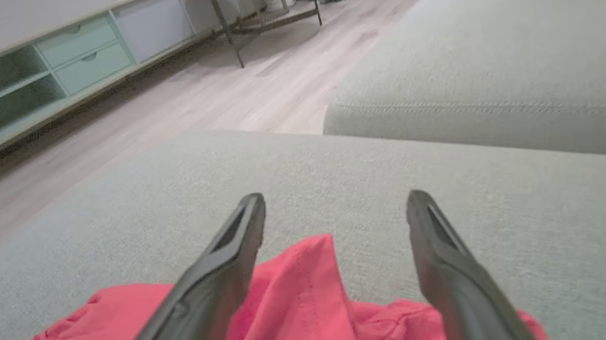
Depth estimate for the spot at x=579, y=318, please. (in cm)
16.1cm.
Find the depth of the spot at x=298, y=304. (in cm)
14.4cm.
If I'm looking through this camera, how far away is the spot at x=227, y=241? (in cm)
9.3cm.
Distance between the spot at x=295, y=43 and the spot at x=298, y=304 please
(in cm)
229.9cm.
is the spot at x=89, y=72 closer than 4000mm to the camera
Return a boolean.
True
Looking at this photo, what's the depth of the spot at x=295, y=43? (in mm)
2277mm.
